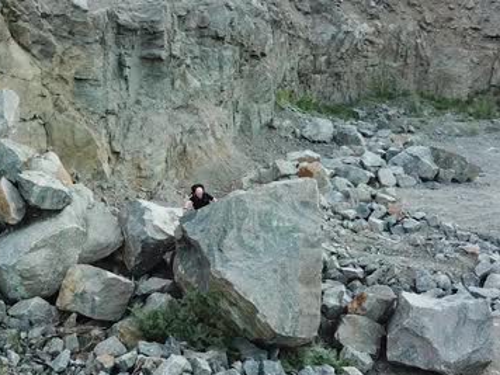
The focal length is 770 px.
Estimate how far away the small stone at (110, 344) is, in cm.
746.1
